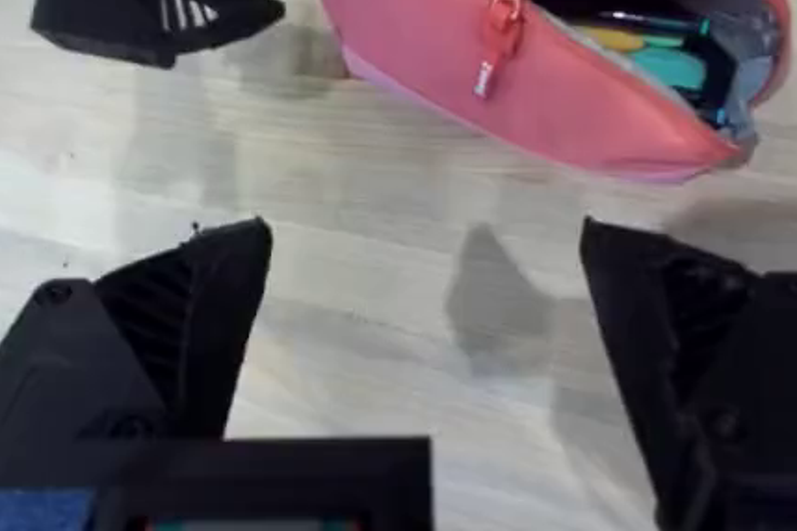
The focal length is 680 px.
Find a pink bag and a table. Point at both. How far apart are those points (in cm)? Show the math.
Pink bag: pixel (431, 21), depth: about 31.2 cm
Table: pixel (376, 216), depth: about 39.5 cm
Gap in the image plane: about 9.8 cm
Depth gap = 39.5 - 31.2 = 8.3 cm
Total distance = sqrt(gap in the image plane^2 + depth gap^2) = sqrt(9.8^2 + 8.3^2) = 12.8 cm
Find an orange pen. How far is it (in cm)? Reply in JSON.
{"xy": [630, 39], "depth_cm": 31.7}
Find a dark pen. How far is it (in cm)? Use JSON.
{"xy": [716, 69], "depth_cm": 30.6}
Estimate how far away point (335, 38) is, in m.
0.42
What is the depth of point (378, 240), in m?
0.39
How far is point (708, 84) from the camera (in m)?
0.31
